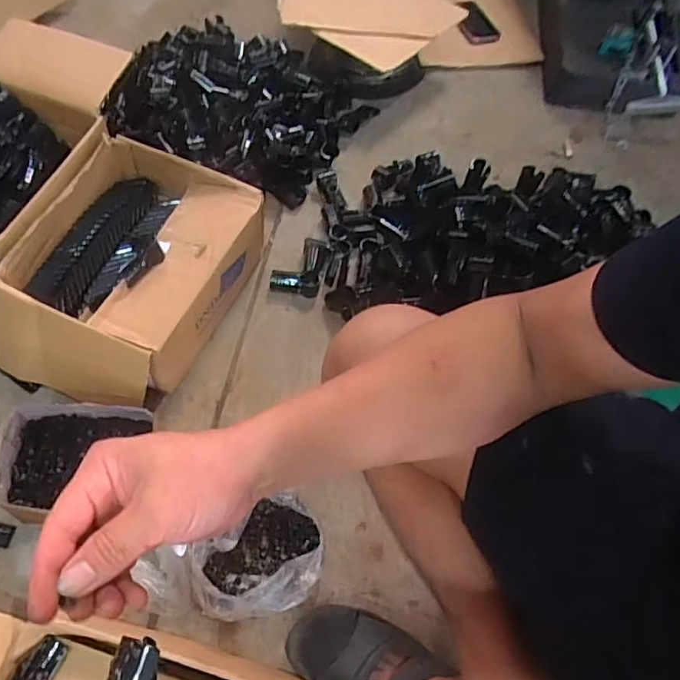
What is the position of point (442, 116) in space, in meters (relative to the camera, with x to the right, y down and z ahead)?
(0.196, -0.441, 1.222)

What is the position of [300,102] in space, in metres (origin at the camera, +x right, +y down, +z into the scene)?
(-0.079, -0.436, 1.098)

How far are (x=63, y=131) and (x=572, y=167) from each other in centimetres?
94.6

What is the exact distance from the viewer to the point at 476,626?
53.9 centimetres

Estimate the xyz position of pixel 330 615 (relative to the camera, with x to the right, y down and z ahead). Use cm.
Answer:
(-1.3, 33.4, 67.2)

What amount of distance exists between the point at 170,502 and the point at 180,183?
0.731m

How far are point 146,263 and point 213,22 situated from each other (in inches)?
26.12

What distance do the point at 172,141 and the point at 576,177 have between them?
28.64 inches

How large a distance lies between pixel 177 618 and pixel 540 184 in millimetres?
900

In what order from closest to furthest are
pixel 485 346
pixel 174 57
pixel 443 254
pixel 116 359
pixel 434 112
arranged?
pixel 485 346 → pixel 116 359 → pixel 443 254 → pixel 174 57 → pixel 434 112

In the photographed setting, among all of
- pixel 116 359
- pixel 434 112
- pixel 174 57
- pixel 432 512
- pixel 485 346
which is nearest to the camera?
pixel 485 346

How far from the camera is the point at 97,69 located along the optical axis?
1009mm

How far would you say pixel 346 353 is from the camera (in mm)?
518

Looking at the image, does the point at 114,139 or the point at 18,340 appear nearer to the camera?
the point at 18,340

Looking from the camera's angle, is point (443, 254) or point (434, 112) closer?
point (443, 254)

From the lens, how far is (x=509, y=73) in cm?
132.8

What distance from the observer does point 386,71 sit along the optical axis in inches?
44.81

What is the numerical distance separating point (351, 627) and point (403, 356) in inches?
16.99

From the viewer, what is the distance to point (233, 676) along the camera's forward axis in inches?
21.24

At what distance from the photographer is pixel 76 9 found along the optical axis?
1272 mm

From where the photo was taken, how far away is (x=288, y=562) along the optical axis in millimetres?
701

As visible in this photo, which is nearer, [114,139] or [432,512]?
[432,512]

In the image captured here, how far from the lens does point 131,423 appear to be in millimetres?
747
